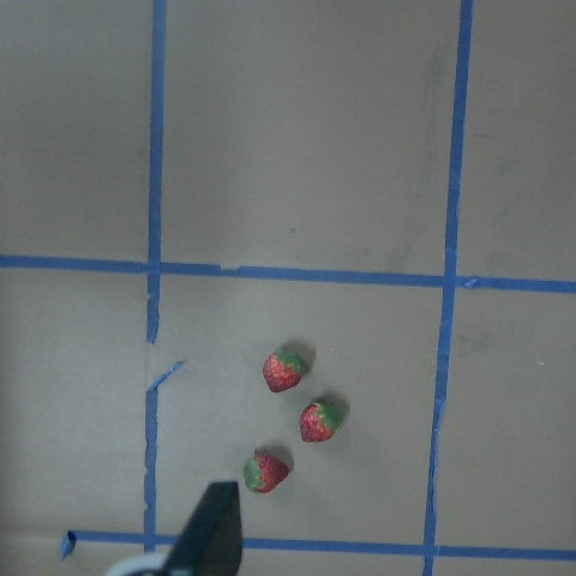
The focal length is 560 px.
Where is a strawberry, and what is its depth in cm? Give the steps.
Position in the image: (283, 371)
Endpoints: (264, 378), (303, 359)
Size in pixels = √((303 - 264)² + (378 - 359)²) = 43 px
Real size ≈ 3.4 cm
Distance from the camera = focal length · real size / size in pixels = 560 · 3.4 / 43 = 44.3 cm
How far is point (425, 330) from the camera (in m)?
0.464
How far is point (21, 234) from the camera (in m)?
0.449
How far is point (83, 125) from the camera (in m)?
0.439
